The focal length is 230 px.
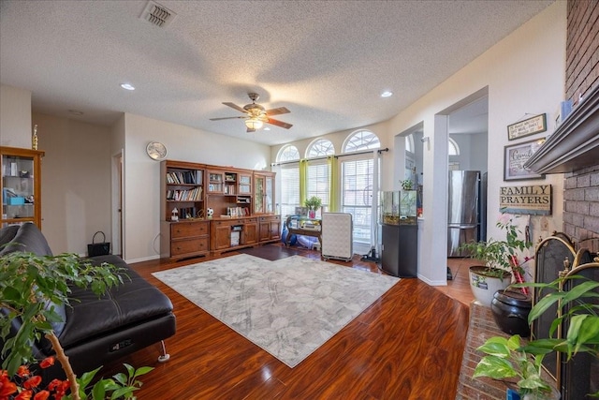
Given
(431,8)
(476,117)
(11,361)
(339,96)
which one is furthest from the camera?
(476,117)

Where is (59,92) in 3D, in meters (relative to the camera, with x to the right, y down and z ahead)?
(-3.47, -1.56, 3.33)

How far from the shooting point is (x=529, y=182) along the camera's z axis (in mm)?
1976

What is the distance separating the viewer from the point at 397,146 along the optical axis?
437cm

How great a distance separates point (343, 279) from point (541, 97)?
2874 mm

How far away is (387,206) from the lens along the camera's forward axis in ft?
13.4

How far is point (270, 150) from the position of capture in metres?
6.91

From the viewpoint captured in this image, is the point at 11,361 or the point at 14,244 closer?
the point at 11,361

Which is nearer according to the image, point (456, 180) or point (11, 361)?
point (11, 361)

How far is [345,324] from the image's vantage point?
7.34ft

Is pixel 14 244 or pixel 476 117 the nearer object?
pixel 14 244

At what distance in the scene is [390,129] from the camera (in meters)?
4.53

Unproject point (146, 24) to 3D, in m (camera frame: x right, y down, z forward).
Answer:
(-1.35, -1.55, 2.04)

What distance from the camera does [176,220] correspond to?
176 inches

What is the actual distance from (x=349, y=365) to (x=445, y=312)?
142 cm

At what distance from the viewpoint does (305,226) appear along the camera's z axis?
537 cm

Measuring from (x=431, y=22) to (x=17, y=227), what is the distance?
4.35 m

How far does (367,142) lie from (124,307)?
484 cm

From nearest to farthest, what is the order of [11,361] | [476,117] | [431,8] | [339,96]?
[11,361] → [431,8] → [339,96] → [476,117]

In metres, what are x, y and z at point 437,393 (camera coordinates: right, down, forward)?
(0.88, 1.23, 1.46)

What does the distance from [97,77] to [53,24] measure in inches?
38.0

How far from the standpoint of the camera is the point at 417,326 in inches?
87.1

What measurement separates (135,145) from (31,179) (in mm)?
1477
